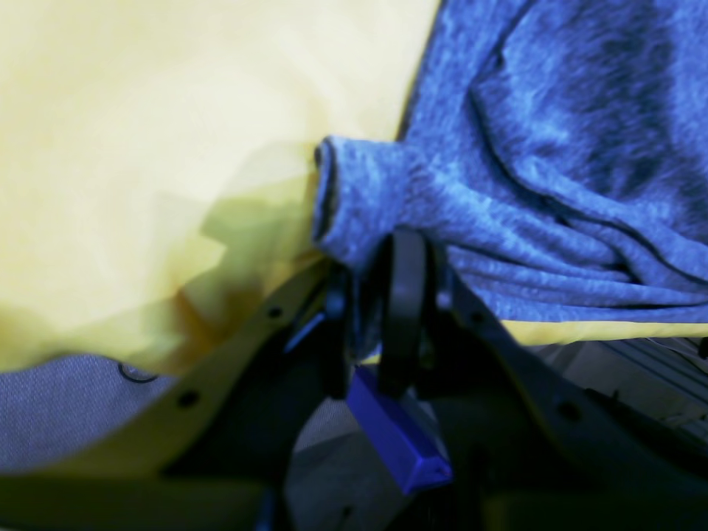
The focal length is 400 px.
Compute the depth of the yellow cloth at (85, 147) in camera coordinates.
Options: 52 mm | 255 mm | 88 mm | 150 mm
Answer:
88 mm
Compute the depth of point (552, 278) in camera coordinates.
Options: 173 mm | 316 mm
Answer:
173 mm
Compute the depth of point (248, 307) in camera coordinates.
Options: 120 mm | 18 mm | 63 mm | 33 mm
Answer:
120 mm
Compute the depth of point (223, 27) in camera coordinates.
Options: 22 mm | 182 mm | 89 mm | 44 mm
Answer:
89 mm
Compute the depth of point (615, 49) in camera coordinates.
Options: 67 mm | 268 mm | 134 mm | 538 mm
Answer:
134 mm
Compute the depth of point (355, 28) in camera coordinates.
Options: 336 mm | 183 mm | 100 mm
Answer:
100 mm
Give me the range from the camera to point (94, 101).
Options: 15 mm | 26 mm | 86 mm | 47 mm
Answer:
86 mm
